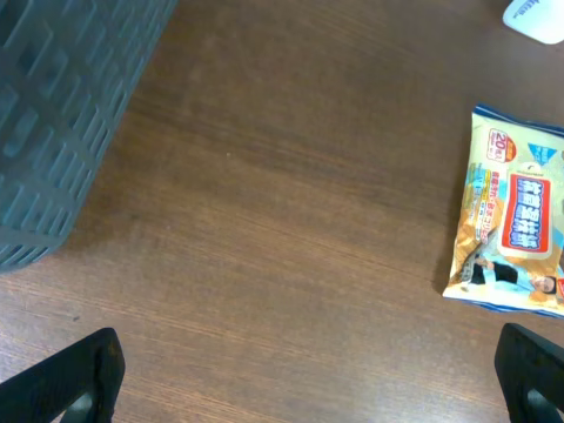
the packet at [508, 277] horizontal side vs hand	right
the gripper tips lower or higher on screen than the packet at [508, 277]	lower
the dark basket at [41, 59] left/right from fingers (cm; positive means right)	-13.2
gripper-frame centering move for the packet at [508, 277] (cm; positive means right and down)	(19.8, 15.5)
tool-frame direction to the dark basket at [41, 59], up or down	up
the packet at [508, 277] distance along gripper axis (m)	0.243
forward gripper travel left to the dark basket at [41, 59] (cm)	12.9
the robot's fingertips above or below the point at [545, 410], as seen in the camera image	above
